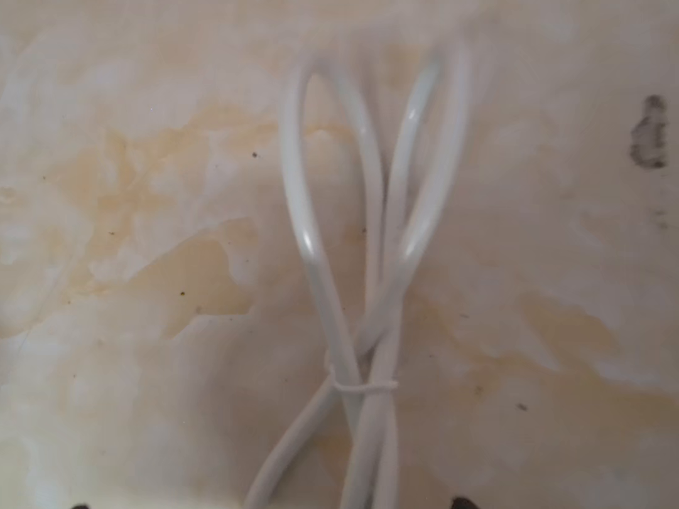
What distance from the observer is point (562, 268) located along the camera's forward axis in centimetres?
13.7

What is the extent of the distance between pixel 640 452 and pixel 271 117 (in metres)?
0.142

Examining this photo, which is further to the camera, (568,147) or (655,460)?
(568,147)

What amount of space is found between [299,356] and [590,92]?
0.386 feet

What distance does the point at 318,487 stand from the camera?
120mm

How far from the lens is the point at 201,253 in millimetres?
135

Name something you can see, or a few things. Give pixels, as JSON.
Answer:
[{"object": "bundled cord", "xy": [367, 314]}]

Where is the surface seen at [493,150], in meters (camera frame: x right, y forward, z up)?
(0.046, 0.145, 0.030)

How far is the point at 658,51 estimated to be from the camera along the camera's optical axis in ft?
0.503

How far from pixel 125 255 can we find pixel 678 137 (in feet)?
0.570

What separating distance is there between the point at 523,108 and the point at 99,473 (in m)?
0.172

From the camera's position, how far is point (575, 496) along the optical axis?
0.123 metres

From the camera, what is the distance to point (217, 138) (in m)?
0.145

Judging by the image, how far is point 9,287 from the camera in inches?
5.15

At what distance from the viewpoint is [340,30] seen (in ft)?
0.507

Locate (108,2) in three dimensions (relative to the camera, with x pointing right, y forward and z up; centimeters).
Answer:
(-8.9, 15.7, 9.1)

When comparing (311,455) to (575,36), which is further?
(575,36)

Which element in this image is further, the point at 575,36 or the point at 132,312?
the point at 575,36
